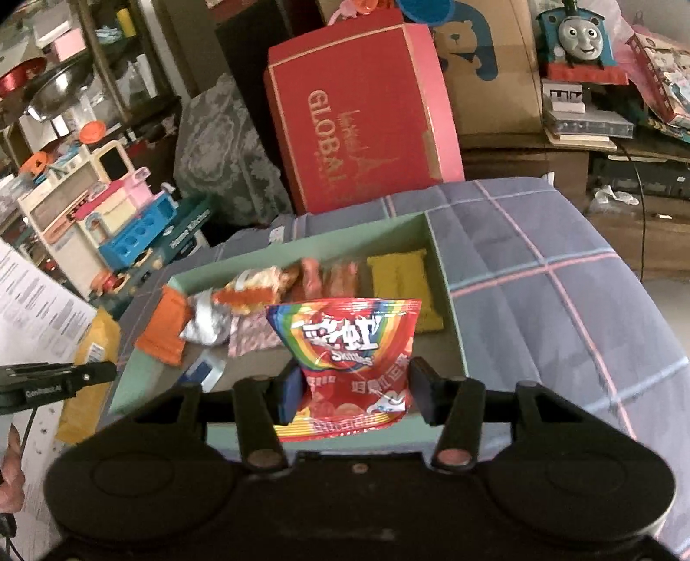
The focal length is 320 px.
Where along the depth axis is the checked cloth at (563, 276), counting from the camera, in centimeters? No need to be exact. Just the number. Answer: 30
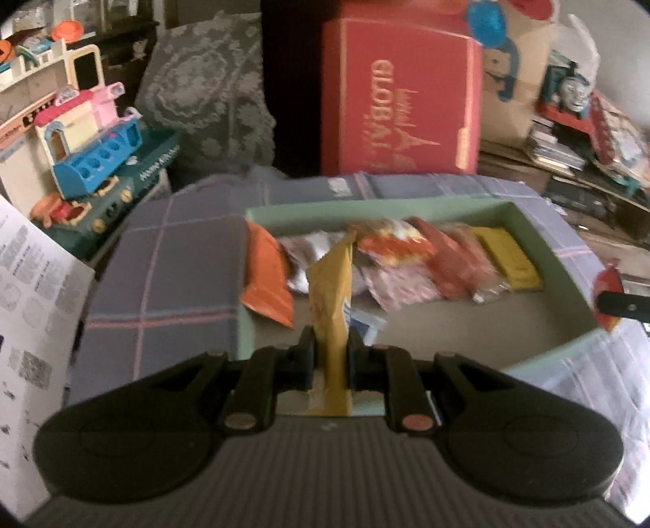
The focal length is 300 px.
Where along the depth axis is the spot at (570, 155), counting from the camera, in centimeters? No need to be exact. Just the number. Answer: 62
